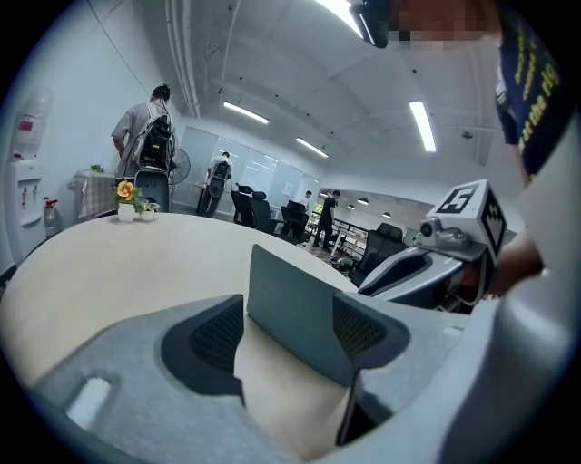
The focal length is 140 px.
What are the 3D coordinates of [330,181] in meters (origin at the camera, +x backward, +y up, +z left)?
(-5.315, 1.951, -1.682)

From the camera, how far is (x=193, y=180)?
353.2 cm

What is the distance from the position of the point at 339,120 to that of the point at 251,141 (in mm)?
2797

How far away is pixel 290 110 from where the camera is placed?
315.0 cm

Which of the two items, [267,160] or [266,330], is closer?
[266,330]

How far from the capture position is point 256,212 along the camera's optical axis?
1.875 meters

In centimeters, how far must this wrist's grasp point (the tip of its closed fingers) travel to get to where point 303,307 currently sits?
5.6

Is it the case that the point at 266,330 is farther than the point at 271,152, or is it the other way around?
the point at 271,152

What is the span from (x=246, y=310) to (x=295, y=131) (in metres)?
5.524

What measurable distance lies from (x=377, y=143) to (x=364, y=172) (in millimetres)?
1037

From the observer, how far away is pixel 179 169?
2232mm

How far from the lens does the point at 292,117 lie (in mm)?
3302

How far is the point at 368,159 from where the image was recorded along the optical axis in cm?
402.1

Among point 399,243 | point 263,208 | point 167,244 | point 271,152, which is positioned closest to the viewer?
point 167,244

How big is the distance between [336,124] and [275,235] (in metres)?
3.867

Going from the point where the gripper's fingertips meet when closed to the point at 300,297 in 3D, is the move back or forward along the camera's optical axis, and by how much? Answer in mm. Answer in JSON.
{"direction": "forward", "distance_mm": 41}

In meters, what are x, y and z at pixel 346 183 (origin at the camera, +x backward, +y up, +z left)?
(-4.676, 1.680, -2.072)

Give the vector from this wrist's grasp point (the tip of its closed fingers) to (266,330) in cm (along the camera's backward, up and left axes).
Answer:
(-9.0, -12.0, 4.8)

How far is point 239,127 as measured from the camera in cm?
360.0

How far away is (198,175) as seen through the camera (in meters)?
3.547

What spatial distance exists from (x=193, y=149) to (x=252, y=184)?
7.116 ft

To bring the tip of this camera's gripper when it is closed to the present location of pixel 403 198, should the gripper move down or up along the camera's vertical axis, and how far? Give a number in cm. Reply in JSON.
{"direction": "up", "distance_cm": 88.5}

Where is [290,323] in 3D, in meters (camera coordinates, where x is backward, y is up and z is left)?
(-0.164, -0.130, -0.002)

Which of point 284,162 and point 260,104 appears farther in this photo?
point 284,162

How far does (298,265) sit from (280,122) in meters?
5.168

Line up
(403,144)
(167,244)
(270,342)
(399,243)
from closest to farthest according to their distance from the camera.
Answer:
(270,342) → (167,244) → (399,243) → (403,144)

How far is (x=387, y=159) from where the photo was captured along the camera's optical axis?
3462 mm
